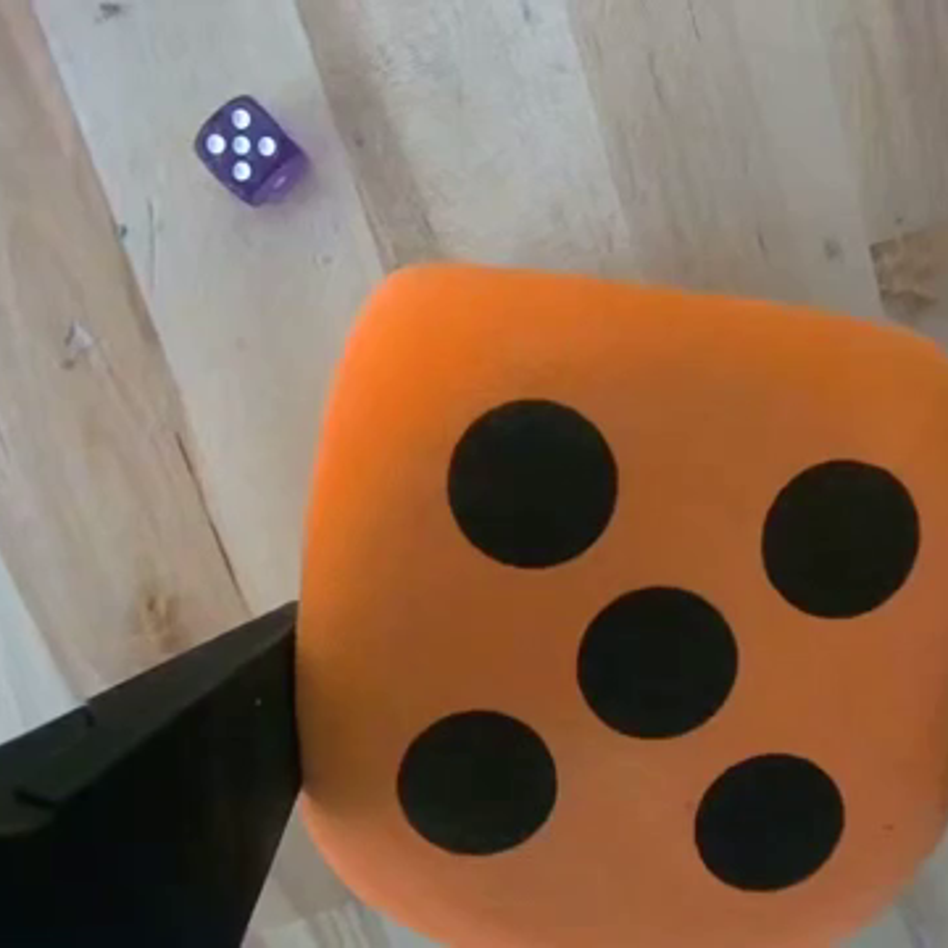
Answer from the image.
gap fingertips the orange die - 1.7 cm
